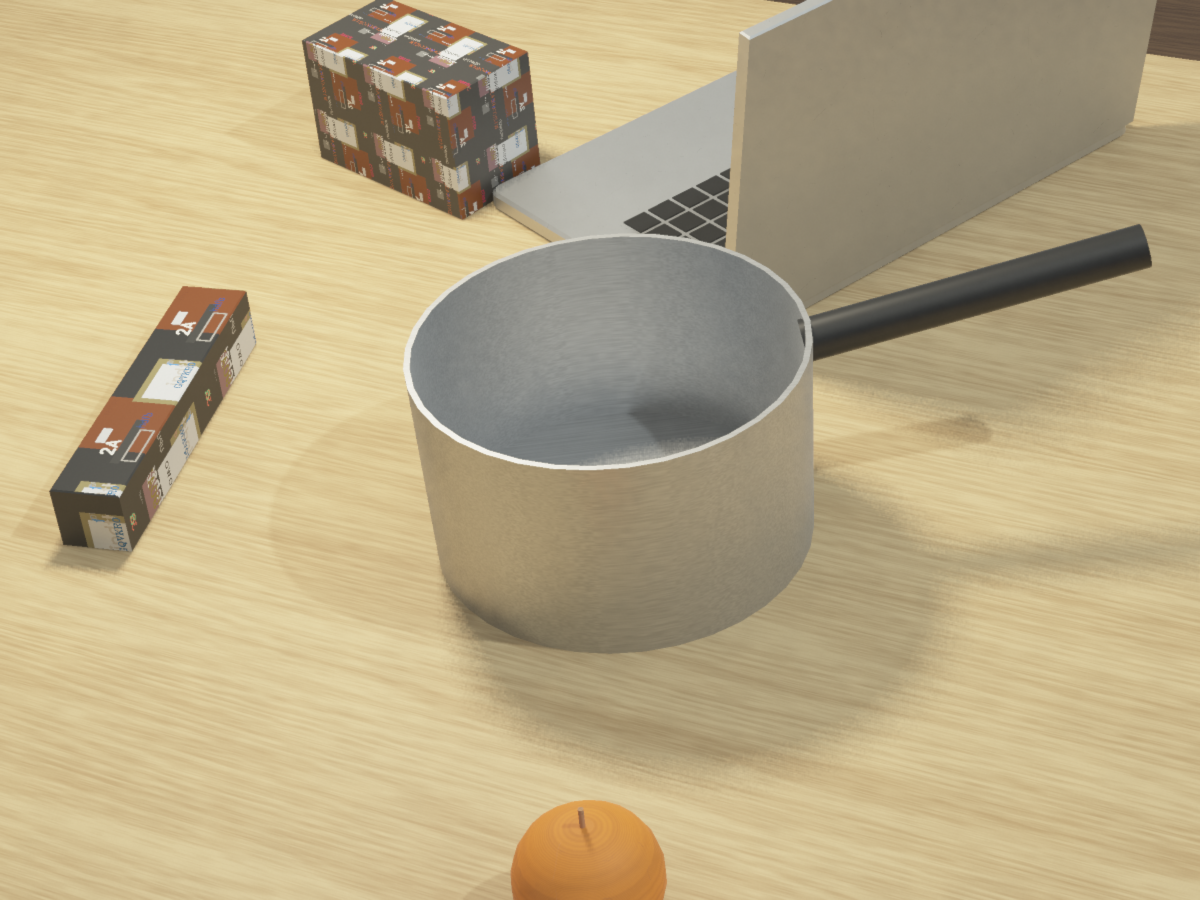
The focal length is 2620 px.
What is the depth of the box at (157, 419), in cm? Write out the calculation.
Real size ≈ 5.2 cm
Edge pixels: (113, 393), (196, 442)
Size in pixels = √((196 − 113)² + (442 − 393)²) = 96 px
Depth = focal length × real size ÷ size in pixels = 2620 × 5.2 ÷ 96 = 141.9 cm
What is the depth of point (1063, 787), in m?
1.172
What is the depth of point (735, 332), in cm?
135.9
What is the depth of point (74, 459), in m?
1.368
